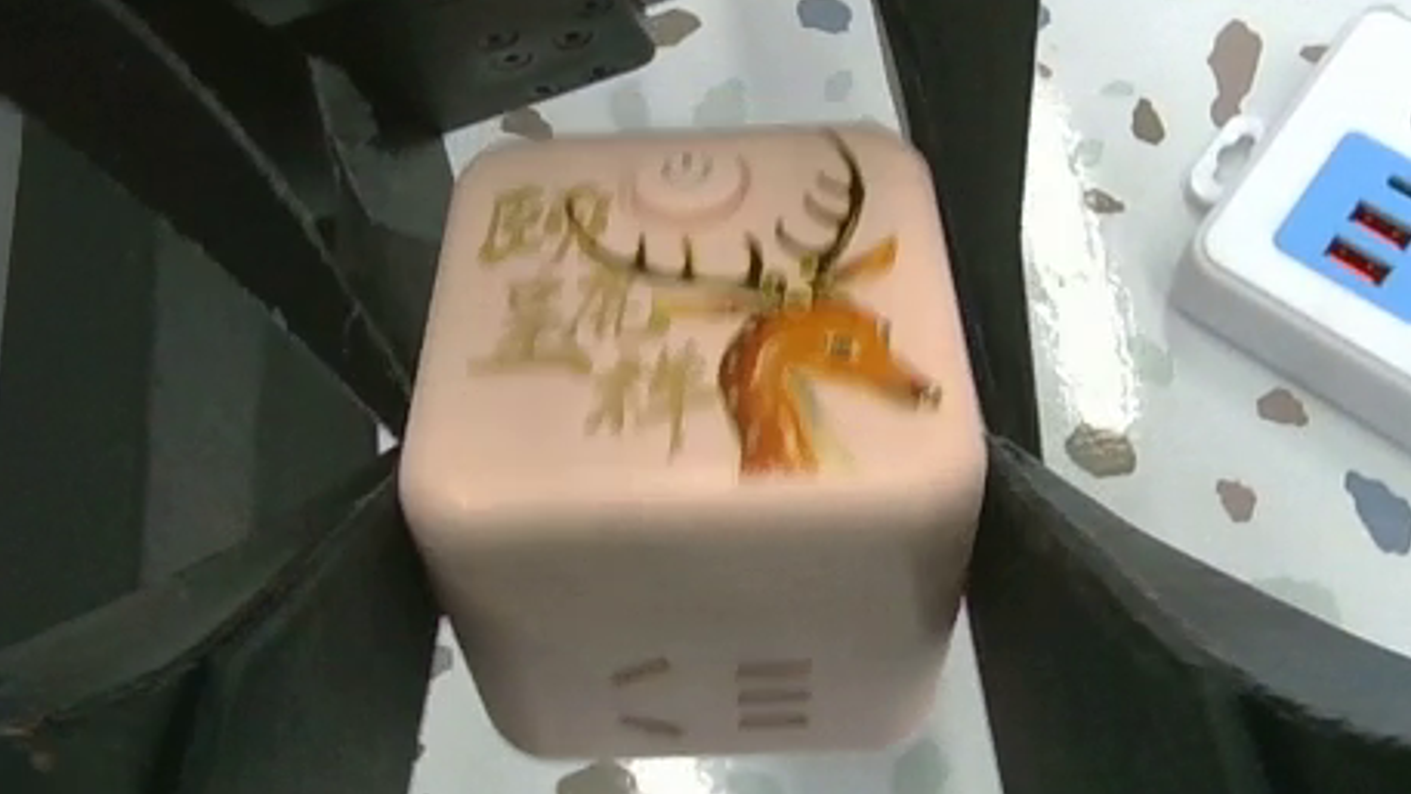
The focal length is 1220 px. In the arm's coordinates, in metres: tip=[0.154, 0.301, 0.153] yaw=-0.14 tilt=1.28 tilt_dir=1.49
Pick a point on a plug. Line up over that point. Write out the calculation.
Plug: pixel (690, 455)
Going straight down, the gripper lands at: (701, 464)
Error right in the image ≈ 0.006 m
Error up in the image ≈ -0.009 m
Image right, in the arm's axes = (cos(yaw), sin(yaw)) = (cos(-0.14), sin(-0.14)) = (0.990, -0.140)
Image up, in the arm's axes = (-sin(yaw), cos(yaw)) = (0.140, 0.990)
Move = error right × image right + error up × image up = 0.006 × (0.990, -0.140) + (-0.009) × (0.140, 0.990) = (0.005, -0.010) m
New position = tip + move = (0.154, 0.301) + (0.005, -0.010) = (0.159, 0.291) m
Distance to move = √(0.005² + (-0.010)²) = 0.011 m
Lined up already (within 0.02 m)? 0.011 < 0.02, so yes
